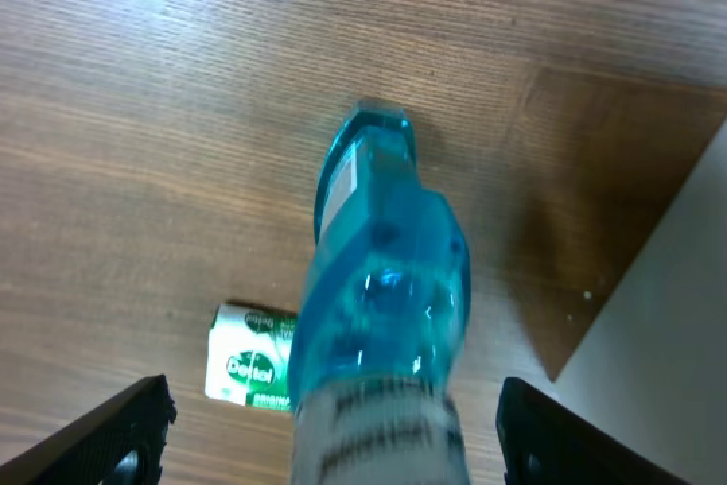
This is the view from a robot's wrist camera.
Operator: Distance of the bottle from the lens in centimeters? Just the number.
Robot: 8.5
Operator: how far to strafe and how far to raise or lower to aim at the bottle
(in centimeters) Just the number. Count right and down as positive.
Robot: (+0.9, -1.9)
